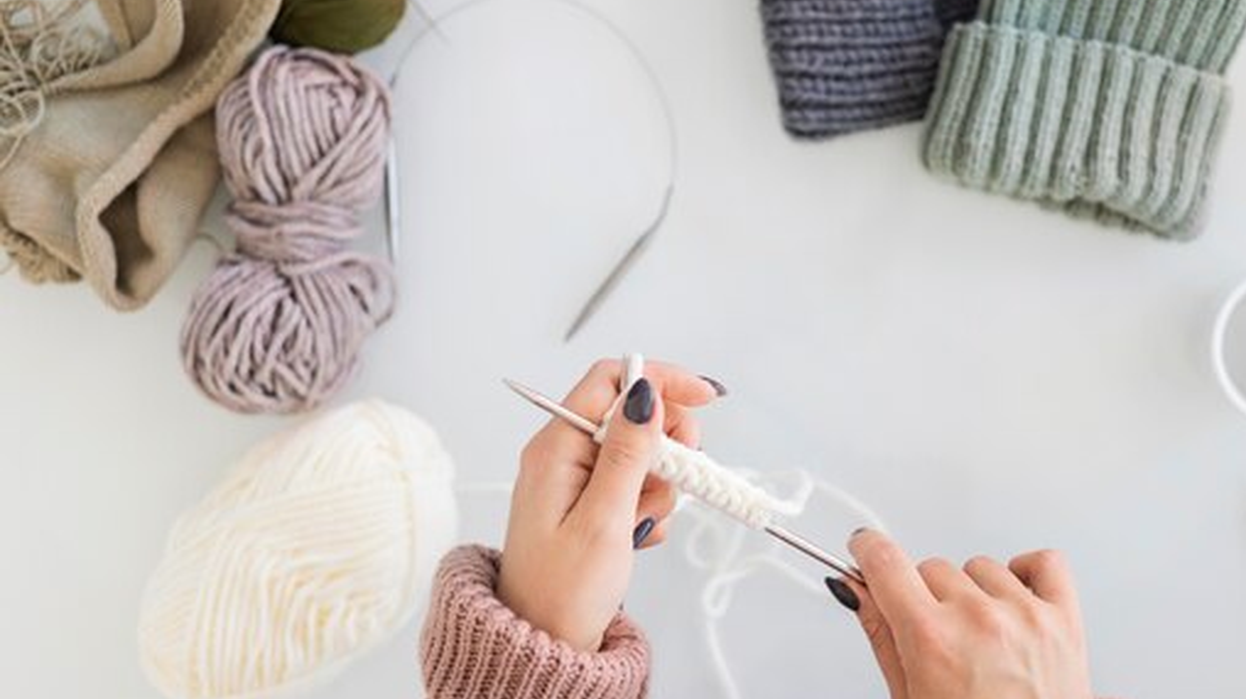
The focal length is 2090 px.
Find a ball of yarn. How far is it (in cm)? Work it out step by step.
Position in the image: (293, 234)
Opposite edges: (268, 410), (320, 52)
Size in the image = √((320 - 268)² + (410 - 52)²) = 362 px
True size ≈ 18.8 cm
Depth = focal length · true size / size in the image = 2090 · 18.8 / 362 = 108.5 cm
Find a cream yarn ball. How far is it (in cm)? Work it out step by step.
Position in the image: (300, 560)
Opposite edges: (158, 687), (435, 435)
Size in the image = √((435 - 158)² + (687 - 435)²) = 374 px
True size ≈ 19.3 cm
Depth = focal length · true size / size in the image = 2090 · 19.3 / 374 = 107.9 cm
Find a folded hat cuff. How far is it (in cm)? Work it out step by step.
Position in the image: (1077, 126)
Opposite edges: (935, 91), (1212, 158)
Size in the image = √((1212 - 935)² + (158 - 91)²) = 285 px
True size ≈ 15.2 cm
Depth = focal length · true size / size in the image = 2090 · 15.2 / 285 = 111.5 cm
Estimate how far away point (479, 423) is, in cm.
114.5
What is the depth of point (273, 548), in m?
1.071
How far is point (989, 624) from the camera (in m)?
0.954
